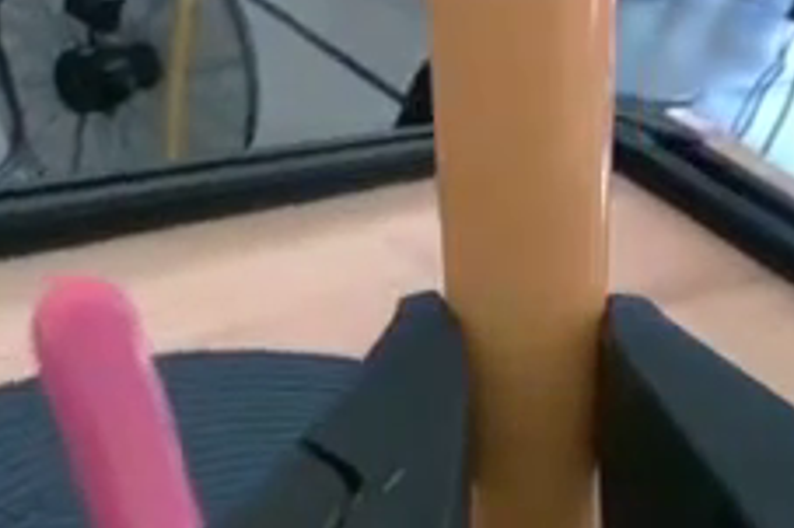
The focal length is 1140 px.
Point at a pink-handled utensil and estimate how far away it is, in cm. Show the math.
Position in the image: (113, 417)
Edges: (64, 443), (170, 408)
Apparent span = √((170 - 64)² + (443 - 408)²) = 112 px
Real span ≈ 1.6 cm
Depth = focal length · real span / apparent span = 1140 · 1.6 / 112 = 16.3 cm
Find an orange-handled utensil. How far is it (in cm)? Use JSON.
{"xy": [522, 22], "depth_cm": 8.3}
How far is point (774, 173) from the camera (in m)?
0.739
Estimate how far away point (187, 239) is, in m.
0.431
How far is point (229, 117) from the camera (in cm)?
165.7
